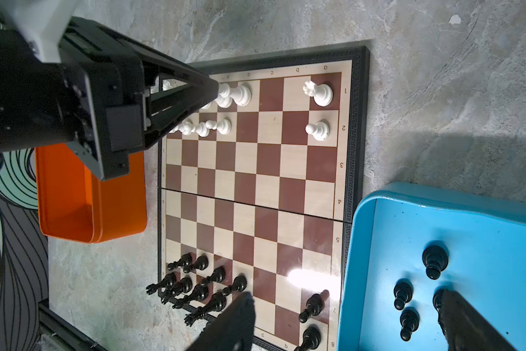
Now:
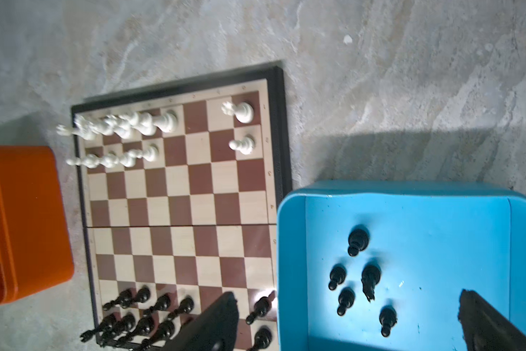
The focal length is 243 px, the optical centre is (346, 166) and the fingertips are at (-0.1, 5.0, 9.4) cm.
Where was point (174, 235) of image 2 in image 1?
[236, 211]
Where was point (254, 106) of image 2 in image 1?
[334, 89]
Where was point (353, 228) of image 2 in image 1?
[430, 243]
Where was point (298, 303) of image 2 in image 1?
[355, 312]
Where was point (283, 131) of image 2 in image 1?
[362, 120]
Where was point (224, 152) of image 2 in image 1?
[296, 135]
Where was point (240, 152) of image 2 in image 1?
[314, 137]
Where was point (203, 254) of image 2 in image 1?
[262, 237]
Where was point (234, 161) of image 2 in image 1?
[305, 146]
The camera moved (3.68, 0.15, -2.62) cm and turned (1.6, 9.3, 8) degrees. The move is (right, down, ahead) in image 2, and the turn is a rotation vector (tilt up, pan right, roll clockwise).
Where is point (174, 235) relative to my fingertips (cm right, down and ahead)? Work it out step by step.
In image 1: (236, 211)
Lens distortion: small
Without the rotation = (236, 211) rotated by (-1.6, -9.3, -8) degrees = (192, 242)
Parallax in x = 192 − 174 = 18 px
Pixels from centre = 192 − 346 = -154 px
Depth = (focal length × move right − pixels from centre × move ahead) ÷ parallax = (243 × 3.68 − (-154) × (-2.62)) ÷ 18 = (894.24 − 403.48) ÷ 18 = 490.76 ÷ 18 = 27.3 cm
Right of the camera ≈ -19.5 cm
Down from the camera ≈ 7.2 cm
From the fingertips = (right, down, depth) − fingertips = (-19.5, 7.2, 27.3) − (-0.1, 5.0, 9.4) = (-19.4, 2.2, 17.9) cm
Between the fingers? no
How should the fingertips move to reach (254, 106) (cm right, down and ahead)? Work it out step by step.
In image 1: (334, 89)
Lens distortion: small
Without the rotation = (334, 89) rotated by (-1.6, -9.3, -8) degrees = (284, 100)
Parallax in x = 284 − 254 = 30 px
Pixels from centre = 284 − 346 = -62 px
Depth = (focal length × move right − pixels from centre × move ahead) ÷ parallax = (243 × 3.68 − (-62) × (-2.62)) ÷ 30 = (894.24 − 162.44) ÷ 30 = 731.8 ÷ 30 = 24.4 cm
Right of the camera ≈ -9.3 cm
Down from the camera ≈ -5.7 cm
From the fingertips = (right, down, depth) − fingertips = (-9.3, -5.7, 24.4) − (-0.1, 5.0, 9.4) = (-9.2, -10.7, 15.0) cm
Between the fingers? no
